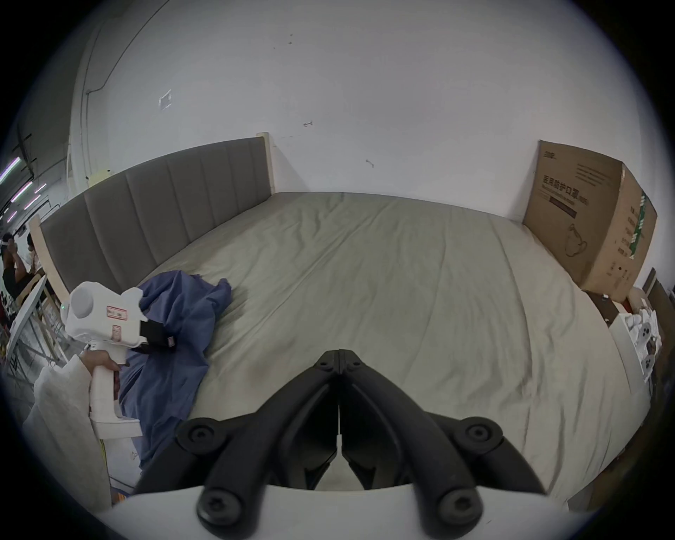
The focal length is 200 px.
The z-distance from the camera to the surface at 459,173 is 812 mm.
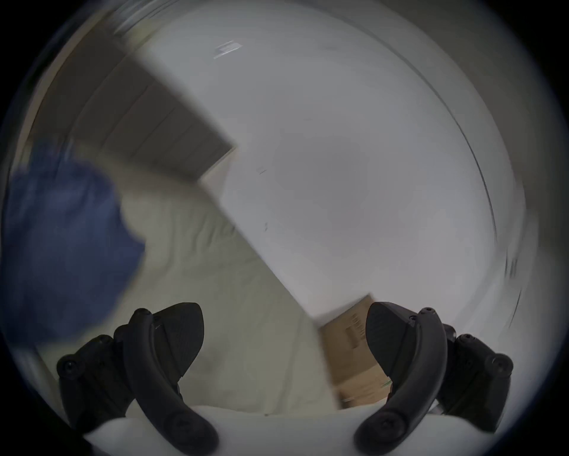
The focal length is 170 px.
The z-distance from the camera to the surface at 311,120 is 1091 mm.
